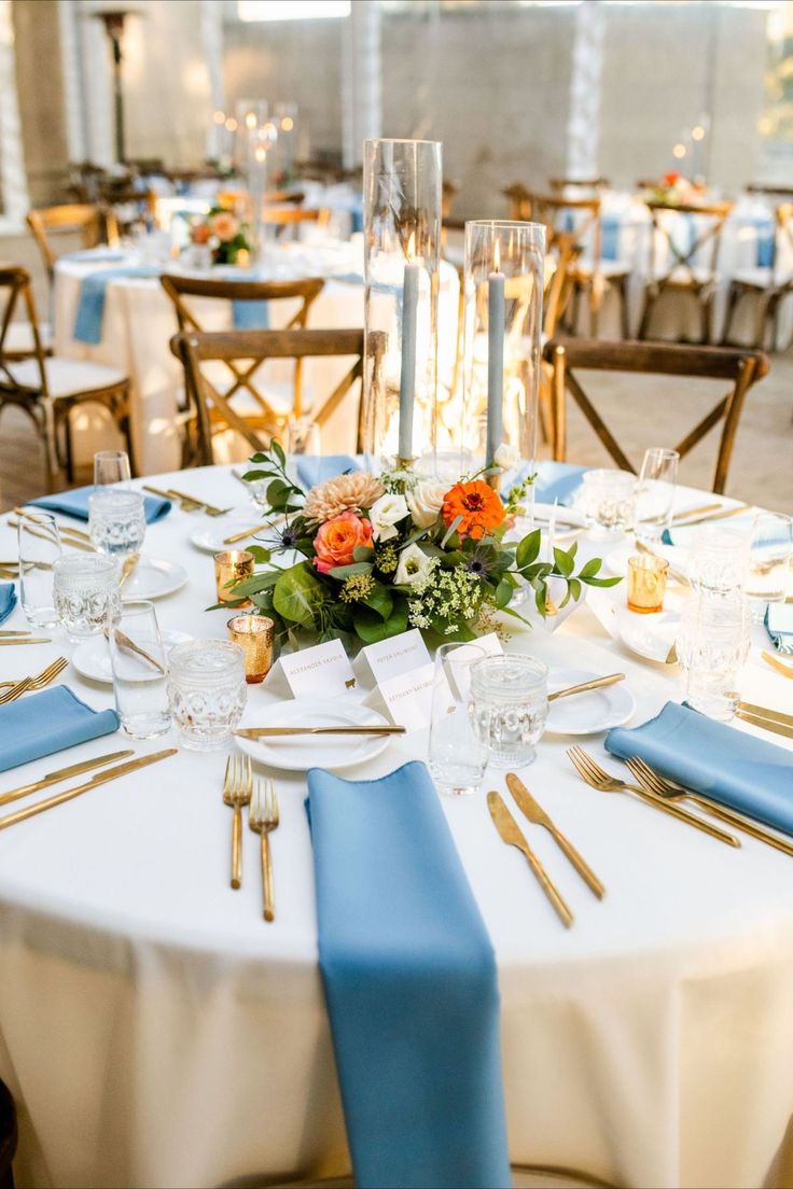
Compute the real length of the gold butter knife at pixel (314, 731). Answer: Roughly 0.17 m
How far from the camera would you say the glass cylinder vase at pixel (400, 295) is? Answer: Roughly 1.98 m
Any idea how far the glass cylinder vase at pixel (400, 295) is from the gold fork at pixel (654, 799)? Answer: Roughly 0.71 m
